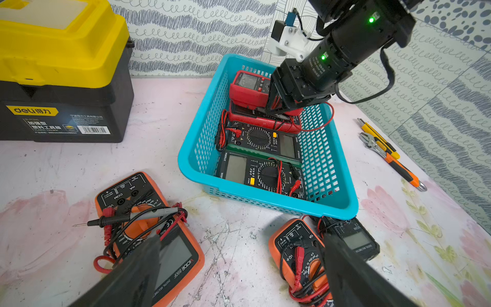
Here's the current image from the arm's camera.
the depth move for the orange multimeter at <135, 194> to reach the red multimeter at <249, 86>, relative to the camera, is farther
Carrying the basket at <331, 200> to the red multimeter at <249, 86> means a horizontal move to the left in the frame.
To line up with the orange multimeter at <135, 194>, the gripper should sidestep left.
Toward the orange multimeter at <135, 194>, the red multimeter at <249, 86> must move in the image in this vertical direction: down.
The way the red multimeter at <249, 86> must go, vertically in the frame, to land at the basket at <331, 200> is down.
